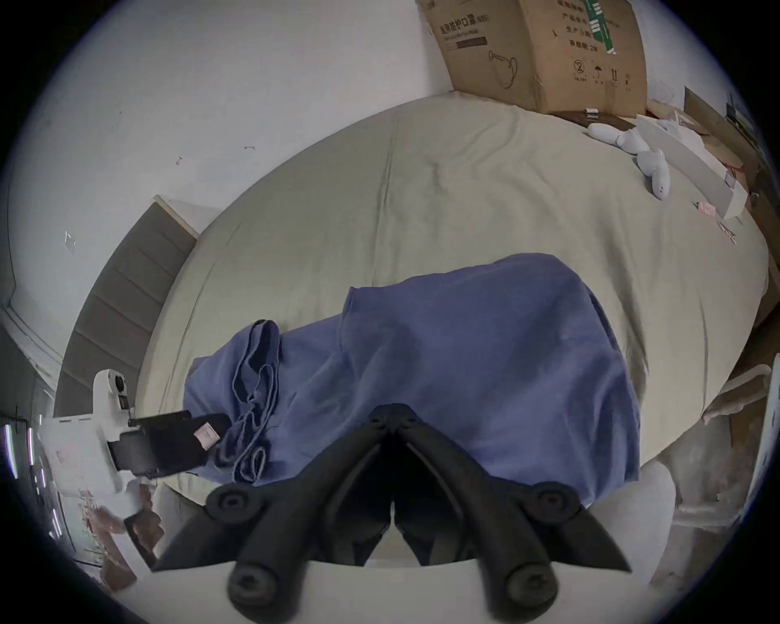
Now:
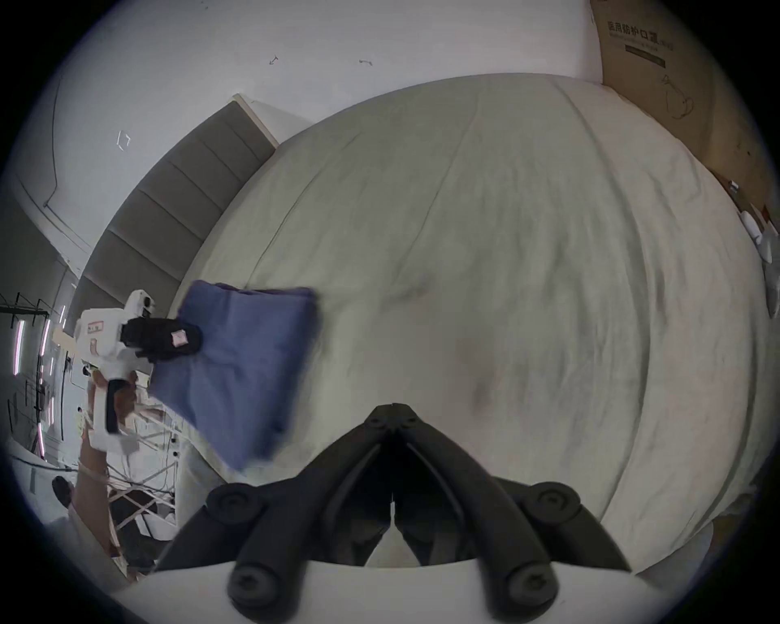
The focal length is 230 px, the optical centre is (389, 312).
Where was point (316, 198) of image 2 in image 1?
[212, 284]
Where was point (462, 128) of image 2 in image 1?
[296, 199]
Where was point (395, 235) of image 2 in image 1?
[241, 300]
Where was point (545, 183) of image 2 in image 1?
[324, 226]
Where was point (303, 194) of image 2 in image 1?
[206, 283]
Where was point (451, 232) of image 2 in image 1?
[264, 288]
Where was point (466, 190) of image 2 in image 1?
[278, 254]
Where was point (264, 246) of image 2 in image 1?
[186, 327]
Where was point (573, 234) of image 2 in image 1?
[328, 257]
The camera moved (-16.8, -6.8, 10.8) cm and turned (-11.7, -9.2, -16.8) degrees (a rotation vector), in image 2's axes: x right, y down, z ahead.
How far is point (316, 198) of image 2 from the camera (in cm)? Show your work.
Same point in image 1: (212, 284)
Lens distortion: too large to triangulate
Estimated depth ≈ 34.5 cm
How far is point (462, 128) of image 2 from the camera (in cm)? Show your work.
Same point in image 1: (296, 199)
Lens distortion: too large to triangulate
Estimated depth ≈ 29.5 cm
